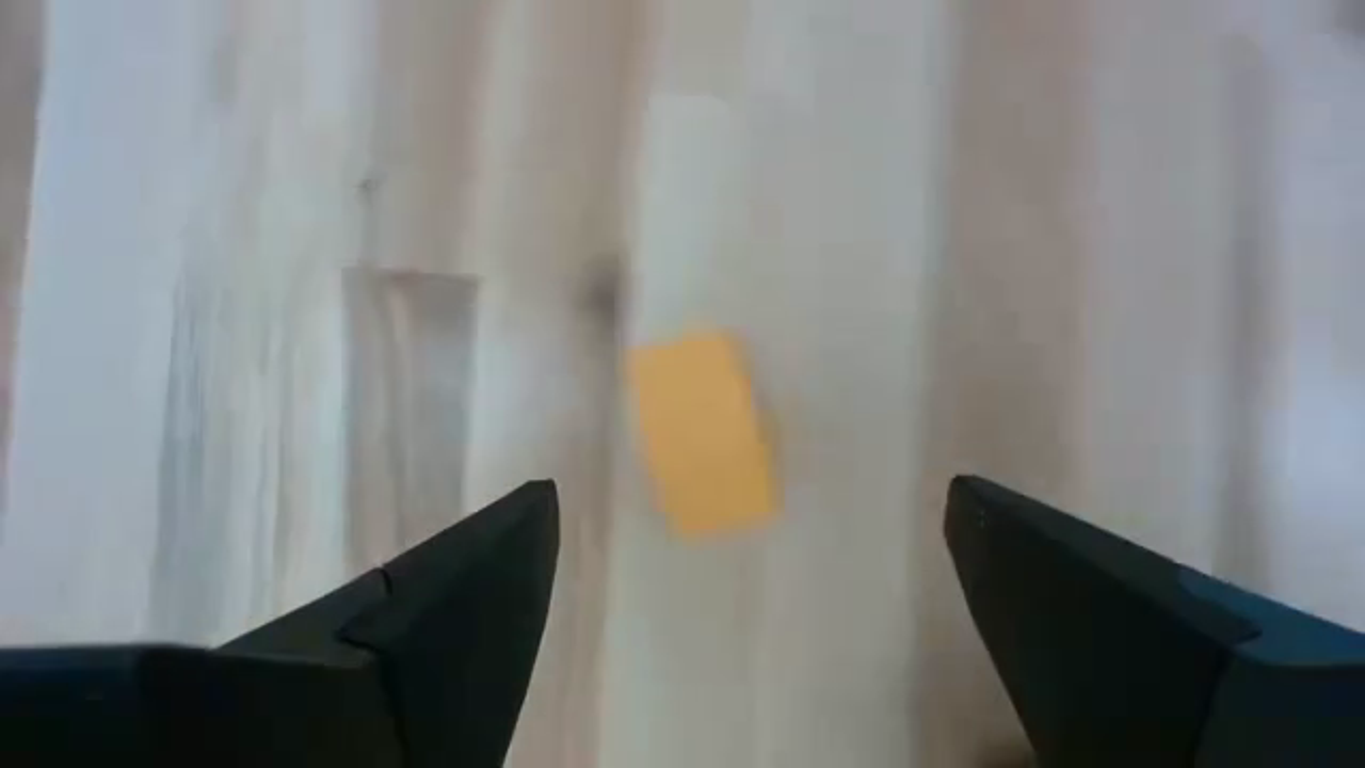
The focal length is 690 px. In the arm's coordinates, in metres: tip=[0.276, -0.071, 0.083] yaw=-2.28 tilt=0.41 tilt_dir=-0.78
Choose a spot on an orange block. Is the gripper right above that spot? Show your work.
Orange block: at (689, 382)
Going straight down, the gripper lands at: (716, 478)
Gap right in the picture ≈ -0.007 m
Gap up in the picture ≈ 0.027 m
Picture right, in the arm's axes = (cos(yaw), sin(yaw)) = (cos(-2.28), sin(-2.28)) = (-0.651, -0.759)
Picture up, in the arm's axes = (-sin(yaw), cos(yaw)) = (0.759, -0.651)
Move = gap right * picture right + gap up * picture up = -0.007 * (-0.651, -0.759) + 0.027 * (0.759, -0.651) = (0.025, -0.012) m
Goal = tip + move = (0.276, -0.071) + (0.025, -0.012) = (0.301, -0.083) m
Distance to move = sqrt(0.025^2 + (-0.012)^2) = 0.028 m
Lined up (within 0.02 m)? 0.028 >= 0.02, so no
